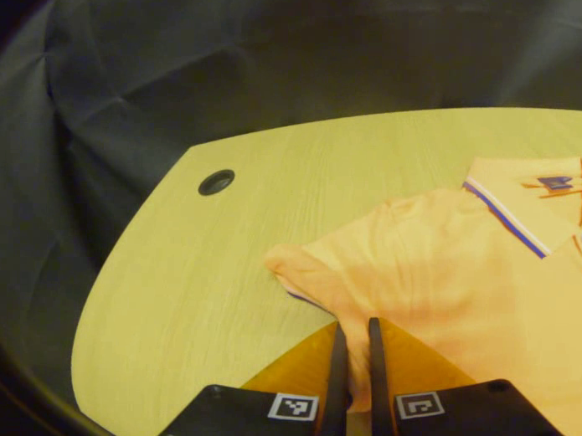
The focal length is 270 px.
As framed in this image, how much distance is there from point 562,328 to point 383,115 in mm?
389

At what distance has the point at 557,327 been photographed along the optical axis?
0.091 metres

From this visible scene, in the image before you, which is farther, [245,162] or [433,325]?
[245,162]

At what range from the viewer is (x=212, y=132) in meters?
0.462

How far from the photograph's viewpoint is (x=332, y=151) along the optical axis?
330 mm

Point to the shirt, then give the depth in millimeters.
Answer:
(539, 289), 117 millimeters

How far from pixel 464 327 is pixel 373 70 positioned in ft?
1.271

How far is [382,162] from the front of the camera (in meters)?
0.285

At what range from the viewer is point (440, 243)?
17.5 centimetres

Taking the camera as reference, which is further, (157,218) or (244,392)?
(157,218)

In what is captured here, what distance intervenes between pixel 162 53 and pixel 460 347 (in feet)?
1.918

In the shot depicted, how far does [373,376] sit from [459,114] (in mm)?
405

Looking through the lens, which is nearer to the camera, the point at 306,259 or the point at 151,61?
the point at 306,259

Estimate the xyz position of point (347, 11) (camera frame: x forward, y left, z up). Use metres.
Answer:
(0.264, -0.056, 0.330)

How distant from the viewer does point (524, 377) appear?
0.083 metres

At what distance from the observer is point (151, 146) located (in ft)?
1.661

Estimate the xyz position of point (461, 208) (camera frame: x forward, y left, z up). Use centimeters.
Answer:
(18.9, -14.0, 0.7)

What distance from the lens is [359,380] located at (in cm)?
9.3
